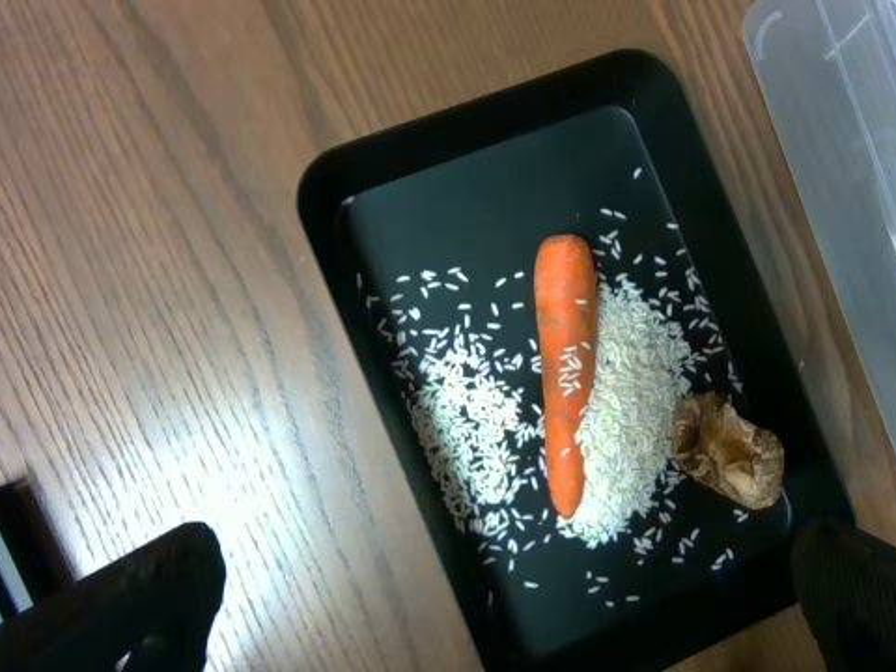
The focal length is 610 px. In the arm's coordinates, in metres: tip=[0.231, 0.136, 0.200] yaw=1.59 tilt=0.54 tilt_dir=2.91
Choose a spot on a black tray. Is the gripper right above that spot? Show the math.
Black tray: at (441, 195)
Where the gripper would land: (445, 431)
Gap right in the image ≈ -0.005 m
Gap up in the image ≈ 0.118 m
Image right, in the arm's axes = (cos(yaw), sin(yaw)) = (cos(1.59), sin(1.59)) = (-0.019, 1.000)
Image up, in the arm's axes = (-sin(yaw), cos(yaw)) = (-1.000, -0.019)
Move = gap right × image right + gap up × image up = -0.005 × (-0.019, 1.000) + 0.118 × (-1.000, -0.019) = (-0.118, -0.007) m
Goal = tip + move = (0.231, 0.136) + (-0.118, -0.007) = (0.113, 0.129) m
Length of the move = √((-0.118)² + (-0.007)²) = 0.118 m
Lined up (within 0.02 m)? 0.118 ≥ 0.02, so no
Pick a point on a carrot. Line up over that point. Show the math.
Carrot: at (566, 273)
Where the gripper would land: (445, 431)
Gap right in the image ≈ 0.054 m
Gap up in the image ≈ 0.077 m
Image right, in the arm's axes = (cos(yaw), sin(yaw)) = (cos(1.59), sin(1.59)) = (-0.019, 1.000)
Image up, in the arm's axes = (-sin(yaw), cos(yaw)) = (-1.000, -0.019)
Move = gap right × image right + gap up × image up = 0.054 × (-0.019, 1.000) + 0.077 × (-1.000, -0.019) = (-0.078, 0.053) m
Goal = tip + move = (0.231, 0.136) + (-0.078, 0.053) = (0.153, 0.189) m
Length of the move = √((-0.078)² + 0.053²) = 0.094 m
Lined up before moving (within 0.02 m)? 0.094 ≥ 0.02, so no
